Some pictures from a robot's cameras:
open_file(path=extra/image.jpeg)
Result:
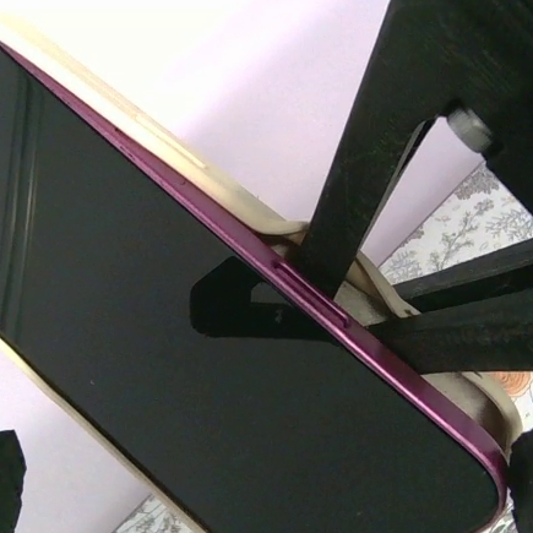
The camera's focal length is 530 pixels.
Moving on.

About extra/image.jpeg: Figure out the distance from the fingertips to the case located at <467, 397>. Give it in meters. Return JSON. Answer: {"estimate_m": 0.040}
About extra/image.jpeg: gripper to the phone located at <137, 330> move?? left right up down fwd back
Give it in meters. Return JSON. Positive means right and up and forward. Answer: {"right_m": -0.027, "up_m": 0.011, "forward_m": 0.025}
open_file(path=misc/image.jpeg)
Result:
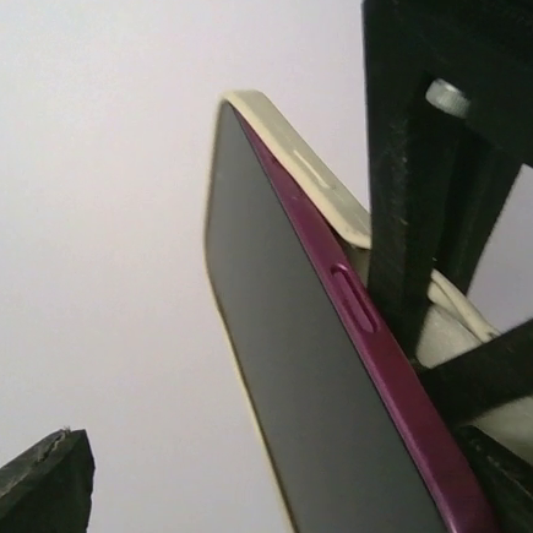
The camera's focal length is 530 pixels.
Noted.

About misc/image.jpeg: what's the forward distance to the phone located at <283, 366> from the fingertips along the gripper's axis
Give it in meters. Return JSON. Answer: {"estimate_m": 0.041}
